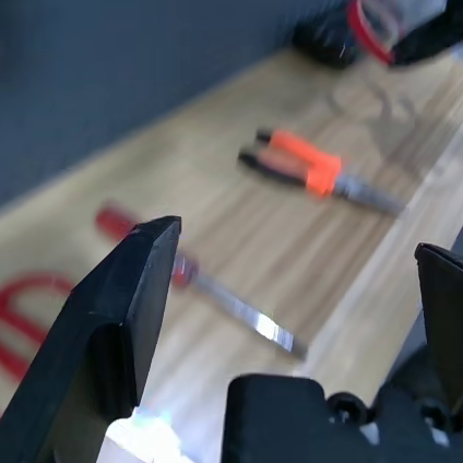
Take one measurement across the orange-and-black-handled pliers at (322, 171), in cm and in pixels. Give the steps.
Actual size ≈ 14.8 cm
Endpoints: (254, 144), (399, 202)
Size in the image = √((399 − 254)² + (202 − 144)²) = 156 px
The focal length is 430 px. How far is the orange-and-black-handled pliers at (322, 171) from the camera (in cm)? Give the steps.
Distance = focal length × actual size / size in the image = 430 × 14.8 / 156 = 40.8 cm
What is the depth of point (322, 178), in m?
0.385
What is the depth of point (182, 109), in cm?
44.2
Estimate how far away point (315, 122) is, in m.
0.455
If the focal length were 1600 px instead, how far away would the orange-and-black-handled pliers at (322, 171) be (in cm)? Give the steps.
Distance = focal length × actual size / size in the image = 1600 × 14.8 / 156 = 151.8 cm
